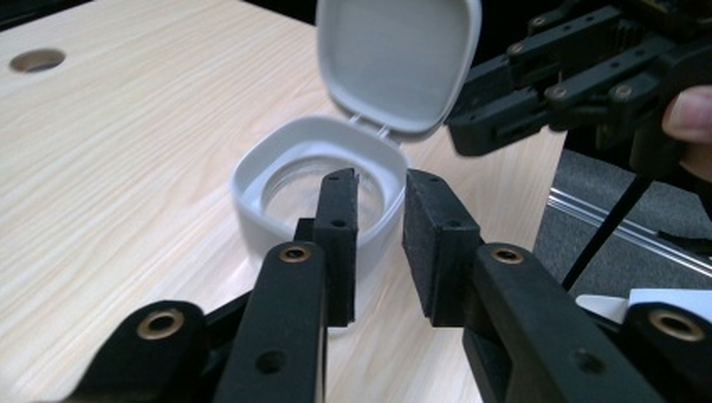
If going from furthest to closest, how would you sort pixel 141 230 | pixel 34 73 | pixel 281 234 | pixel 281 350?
pixel 34 73 > pixel 141 230 > pixel 281 234 > pixel 281 350

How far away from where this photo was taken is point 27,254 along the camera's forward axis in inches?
9.42

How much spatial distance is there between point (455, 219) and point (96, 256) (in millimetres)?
256

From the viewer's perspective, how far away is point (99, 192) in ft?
0.908

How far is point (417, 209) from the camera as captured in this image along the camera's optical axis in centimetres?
9.7

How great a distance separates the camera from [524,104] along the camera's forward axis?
156 mm

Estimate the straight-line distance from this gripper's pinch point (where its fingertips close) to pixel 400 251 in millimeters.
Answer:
156

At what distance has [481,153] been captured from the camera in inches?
6.73

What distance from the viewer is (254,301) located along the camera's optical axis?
0.061m

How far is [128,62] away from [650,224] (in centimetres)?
141.1

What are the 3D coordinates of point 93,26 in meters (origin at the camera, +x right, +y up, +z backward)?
(-0.315, 0.211, -0.433)

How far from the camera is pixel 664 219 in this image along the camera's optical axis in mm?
1157

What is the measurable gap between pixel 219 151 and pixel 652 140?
0.306m

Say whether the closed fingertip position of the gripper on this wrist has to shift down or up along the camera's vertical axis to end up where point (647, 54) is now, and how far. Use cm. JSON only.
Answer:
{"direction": "up", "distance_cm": 6.6}

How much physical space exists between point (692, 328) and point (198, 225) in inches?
10.52

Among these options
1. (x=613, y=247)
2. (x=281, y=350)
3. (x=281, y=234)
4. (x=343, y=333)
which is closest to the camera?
(x=281, y=350)

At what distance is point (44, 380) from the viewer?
194 mm

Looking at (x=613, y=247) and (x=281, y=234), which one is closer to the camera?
(x=281, y=234)

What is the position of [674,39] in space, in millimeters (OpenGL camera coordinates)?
(128, 65, -146)

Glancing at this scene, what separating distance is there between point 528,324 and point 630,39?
0.173 m

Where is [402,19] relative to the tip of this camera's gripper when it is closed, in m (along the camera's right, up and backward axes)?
(0.011, 0.090, -0.051)

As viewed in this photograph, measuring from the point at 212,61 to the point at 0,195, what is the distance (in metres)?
0.231

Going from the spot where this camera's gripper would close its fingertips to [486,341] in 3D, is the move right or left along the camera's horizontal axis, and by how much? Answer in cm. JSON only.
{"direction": "right", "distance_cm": 1.8}

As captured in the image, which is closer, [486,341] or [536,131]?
[486,341]

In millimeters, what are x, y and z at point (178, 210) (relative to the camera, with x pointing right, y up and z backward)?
(-133, -7, -273)

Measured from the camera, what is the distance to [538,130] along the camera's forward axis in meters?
0.161
